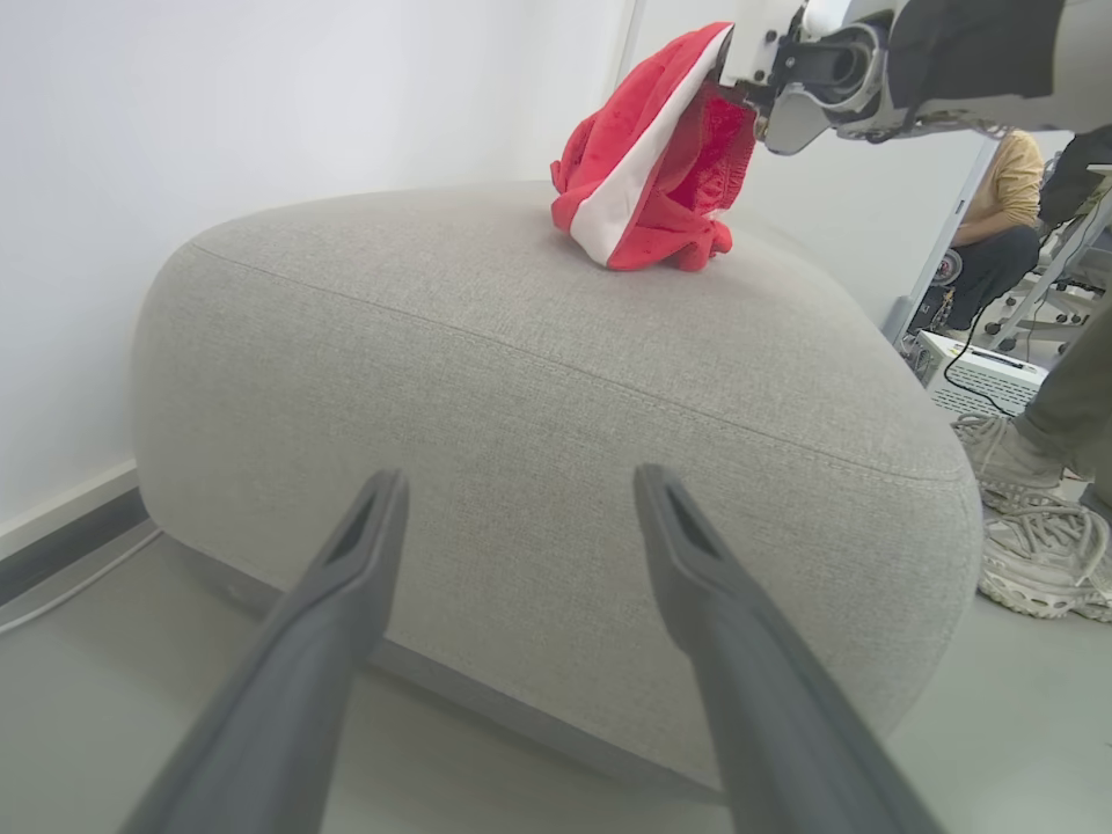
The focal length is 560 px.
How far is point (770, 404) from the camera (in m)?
0.294
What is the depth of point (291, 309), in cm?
33.1
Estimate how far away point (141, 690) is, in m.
0.426
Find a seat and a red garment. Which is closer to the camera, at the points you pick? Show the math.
Seat: at (542, 382), depth ≈ 30.1 cm
Red garment: at (652, 163), depth ≈ 34.4 cm
Depths: 30.1 < 34.4
Closer: seat
